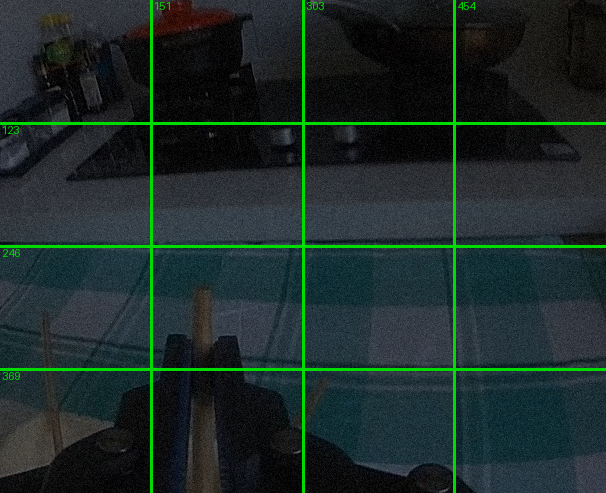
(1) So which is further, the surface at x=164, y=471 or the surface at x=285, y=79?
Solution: The farther one is the surface at x=285, y=79.
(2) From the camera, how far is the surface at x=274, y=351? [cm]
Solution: Estimated at 42.3cm.
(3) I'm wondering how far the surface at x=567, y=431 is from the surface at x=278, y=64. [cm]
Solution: I'd say 91.0cm.
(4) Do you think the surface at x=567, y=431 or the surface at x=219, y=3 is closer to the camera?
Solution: Closer: the surface at x=567, y=431
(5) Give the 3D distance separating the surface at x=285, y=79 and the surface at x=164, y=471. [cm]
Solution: That's roughly 97.9cm.
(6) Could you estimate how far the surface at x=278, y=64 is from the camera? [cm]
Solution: It's roughly 99.1cm from the lens.
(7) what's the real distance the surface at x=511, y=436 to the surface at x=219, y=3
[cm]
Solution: About 97.3cm apart.
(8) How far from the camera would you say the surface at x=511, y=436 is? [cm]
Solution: It's roughly 32.4cm from the lens.
